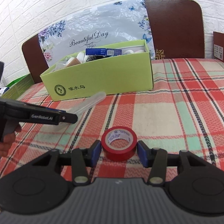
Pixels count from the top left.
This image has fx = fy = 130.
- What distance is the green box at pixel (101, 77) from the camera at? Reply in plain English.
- Depth: 10.6 in.
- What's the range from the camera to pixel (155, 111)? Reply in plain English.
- Close to 8.5 in.
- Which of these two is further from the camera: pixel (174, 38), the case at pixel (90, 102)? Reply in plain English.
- It would be pixel (174, 38).
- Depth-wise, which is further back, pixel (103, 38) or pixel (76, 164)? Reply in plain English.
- Probably pixel (103, 38).
